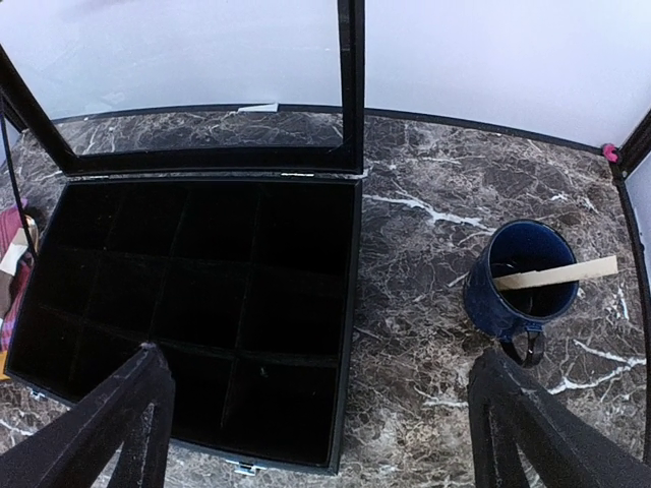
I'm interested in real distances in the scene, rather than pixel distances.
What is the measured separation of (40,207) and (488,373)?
614 millimetres

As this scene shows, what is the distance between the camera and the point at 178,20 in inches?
9.52

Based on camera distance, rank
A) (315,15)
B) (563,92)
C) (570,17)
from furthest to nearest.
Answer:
(563,92) → (570,17) → (315,15)

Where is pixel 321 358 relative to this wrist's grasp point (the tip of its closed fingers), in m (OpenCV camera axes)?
(0.004, 0.057, 0.179)

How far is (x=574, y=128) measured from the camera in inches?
15.57

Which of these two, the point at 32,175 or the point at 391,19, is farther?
the point at 32,175

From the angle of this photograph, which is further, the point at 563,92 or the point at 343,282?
the point at 563,92

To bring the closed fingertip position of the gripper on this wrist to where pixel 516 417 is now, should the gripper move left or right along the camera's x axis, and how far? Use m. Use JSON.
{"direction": "right", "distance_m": 0.038}

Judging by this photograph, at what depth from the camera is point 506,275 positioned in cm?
30.0

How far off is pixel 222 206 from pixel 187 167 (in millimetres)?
53

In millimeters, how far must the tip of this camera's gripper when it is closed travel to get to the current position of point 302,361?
189

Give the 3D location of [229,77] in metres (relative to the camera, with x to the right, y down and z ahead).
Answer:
(-0.083, -0.161, 0.302)

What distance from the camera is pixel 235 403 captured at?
0.842 ft

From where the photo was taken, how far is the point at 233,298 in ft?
0.963

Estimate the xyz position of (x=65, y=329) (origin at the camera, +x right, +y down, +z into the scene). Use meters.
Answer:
(-0.258, 0.088, 0.290)

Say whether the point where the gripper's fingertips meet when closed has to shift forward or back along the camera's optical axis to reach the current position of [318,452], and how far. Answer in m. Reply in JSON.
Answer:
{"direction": "forward", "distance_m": 0.140}

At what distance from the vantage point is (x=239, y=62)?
11.19 inches

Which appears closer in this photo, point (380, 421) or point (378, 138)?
point (380, 421)

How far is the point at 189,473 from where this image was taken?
0.270 metres

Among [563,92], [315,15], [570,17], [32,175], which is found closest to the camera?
[315,15]

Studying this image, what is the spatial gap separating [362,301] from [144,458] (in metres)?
0.282

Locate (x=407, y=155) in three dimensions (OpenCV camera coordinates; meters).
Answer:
(0.112, -0.109, 0.405)

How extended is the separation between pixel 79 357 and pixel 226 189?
22.4 centimetres

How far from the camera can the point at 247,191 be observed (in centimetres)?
32.3

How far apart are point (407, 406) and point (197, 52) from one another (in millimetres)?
376

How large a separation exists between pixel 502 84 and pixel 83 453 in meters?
0.491

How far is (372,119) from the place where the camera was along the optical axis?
17.17 inches
